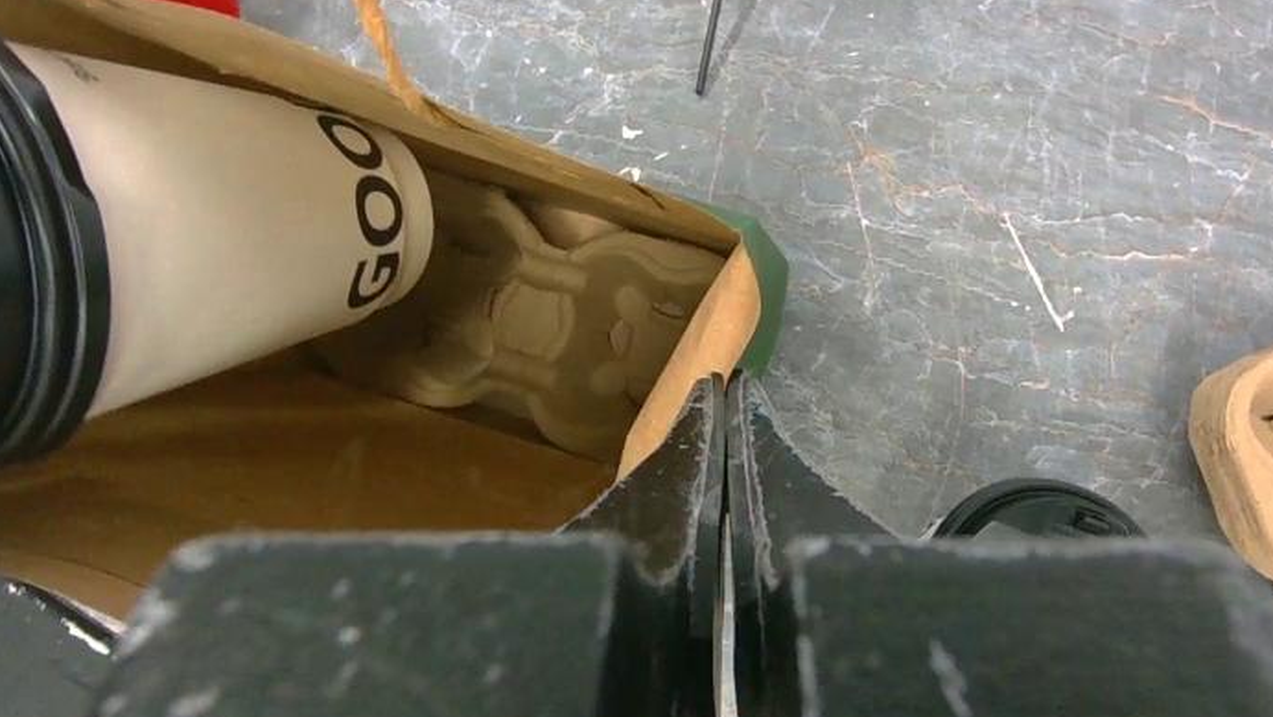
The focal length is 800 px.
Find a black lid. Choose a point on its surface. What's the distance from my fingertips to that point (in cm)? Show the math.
Where the fingertips would meet: pixel (728, 395), depth ≈ 15.0 cm
Black lid: pixel (32, 236), depth ≈ 13.4 cm
Ahead = object depth − fingertip depth = 13.4 − 15.0 = -1.6 cm
Right of the fingertips ≈ -11.9 cm
Down from the fingertips ≈ -2.8 cm
Distance = √(ahead² + right² + down²) = √((-1.6)² + (-11.9)² + (-2.8)²) = 12.3 cm
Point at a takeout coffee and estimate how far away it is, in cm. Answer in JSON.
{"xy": [196, 218], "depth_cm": 16.1}
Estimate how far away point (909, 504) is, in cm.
39.6
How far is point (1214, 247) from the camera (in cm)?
42.5
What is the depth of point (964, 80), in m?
0.449
